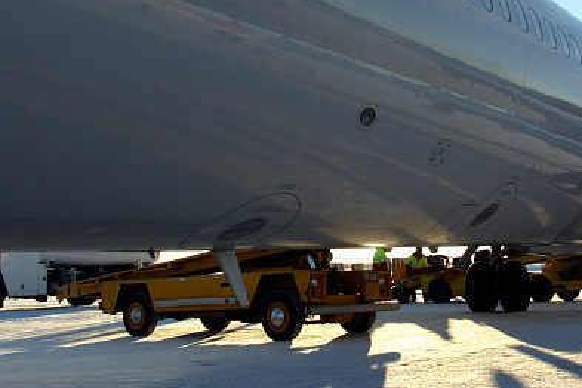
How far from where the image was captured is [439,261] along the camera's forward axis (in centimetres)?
2650

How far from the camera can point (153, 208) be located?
4.51 metres

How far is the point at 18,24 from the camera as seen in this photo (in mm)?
3398

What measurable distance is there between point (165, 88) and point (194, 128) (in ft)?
1.07

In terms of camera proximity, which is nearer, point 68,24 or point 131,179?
point 68,24

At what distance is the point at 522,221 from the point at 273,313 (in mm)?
3909

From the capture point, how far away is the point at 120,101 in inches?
154

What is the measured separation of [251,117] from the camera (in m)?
4.62

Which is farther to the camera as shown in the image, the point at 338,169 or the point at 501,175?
the point at 501,175

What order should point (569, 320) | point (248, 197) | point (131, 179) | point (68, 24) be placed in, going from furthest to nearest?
point (569, 320) → point (248, 197) → point (131, 179) → point (68, 24)

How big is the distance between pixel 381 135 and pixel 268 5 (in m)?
1.49

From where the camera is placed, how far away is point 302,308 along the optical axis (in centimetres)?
1194

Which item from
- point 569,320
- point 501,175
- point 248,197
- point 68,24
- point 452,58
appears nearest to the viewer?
point 68,24

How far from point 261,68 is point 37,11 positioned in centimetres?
135

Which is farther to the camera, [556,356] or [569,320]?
[569,320]

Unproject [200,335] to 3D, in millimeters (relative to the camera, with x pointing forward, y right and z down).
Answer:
(13571, -1274, 2000)

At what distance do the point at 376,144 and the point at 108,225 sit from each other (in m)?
2.02

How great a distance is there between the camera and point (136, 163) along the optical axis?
13.7ft

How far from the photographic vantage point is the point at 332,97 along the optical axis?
5157 mm

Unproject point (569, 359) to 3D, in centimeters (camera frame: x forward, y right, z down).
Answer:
(835, 250, 148)

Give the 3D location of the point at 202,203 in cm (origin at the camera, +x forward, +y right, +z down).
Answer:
(477, -45, 5)

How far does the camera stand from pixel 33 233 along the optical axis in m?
4.13

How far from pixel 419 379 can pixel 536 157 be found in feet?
8.37
